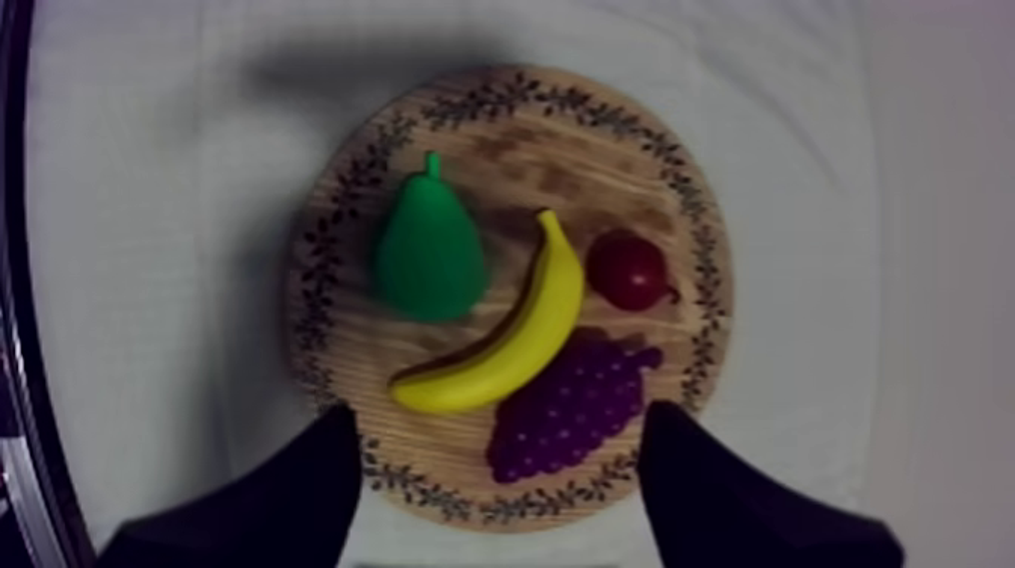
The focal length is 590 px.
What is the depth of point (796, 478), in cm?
47.7
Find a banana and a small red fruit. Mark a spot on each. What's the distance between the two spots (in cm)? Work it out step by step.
Banana: pixel (506, 340), depth: about 34.3 cm
Small red fruit: pixel (627, 269), depth: about 35.2 cm
Offset in the image plane: about 8.4 cm
Depth offset = 35.2 - 34.3 = 0.9 cm
Distance = sqrt(offset in the image plane^2 + depth offset^2) = sqrt(8.4^2 + 0.9^2) = 8.4 cm
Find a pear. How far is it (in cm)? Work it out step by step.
Pixel: (429, 257)
Edge pixels: (403, 183), (446, 320)
Size in pixels = sqrt((446 - 403)^2 + (320 - 183)^2) = 144 px
True size: about 7.9 cm
Distance = focal length * true size / size in pixels = 590 * 7.9 / 144 = 32.4 cm
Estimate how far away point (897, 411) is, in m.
0.48
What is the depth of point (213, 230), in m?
0.31
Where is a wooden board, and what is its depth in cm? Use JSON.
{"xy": [325, 287], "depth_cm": 32.6}
